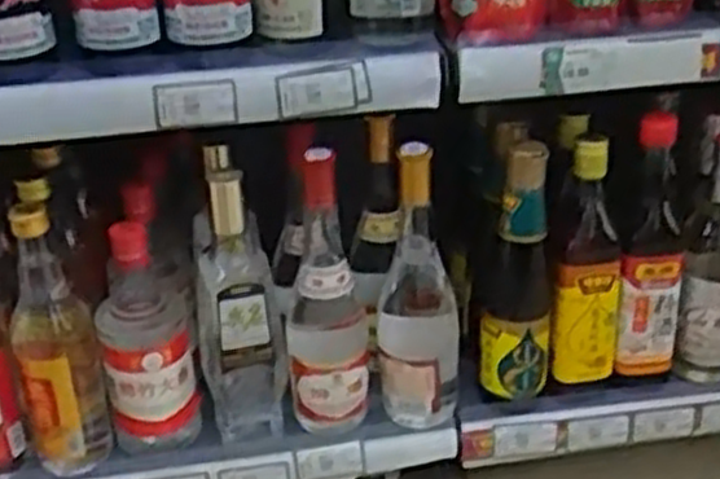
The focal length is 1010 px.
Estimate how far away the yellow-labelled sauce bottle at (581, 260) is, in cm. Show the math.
Endpoints: (587, 136), (584, 386)
Real size ≈ 22.4 cm
Size in the image = √((587 - 584)² + (386 - 136)²) = 250 px
Distance = focal length · real size / size in the image = 1010 · 22.4 / 250 = 90.5 cm
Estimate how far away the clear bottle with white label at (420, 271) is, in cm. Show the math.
Endpoints: (418, 142), (418, 429)
Real size ≈ 25.1 cm
Size in the image = 429 - 142 = 287 px
Distance = focal length · real size / size in the image = 1010 · 25.1 / 287 = 88.3 cm
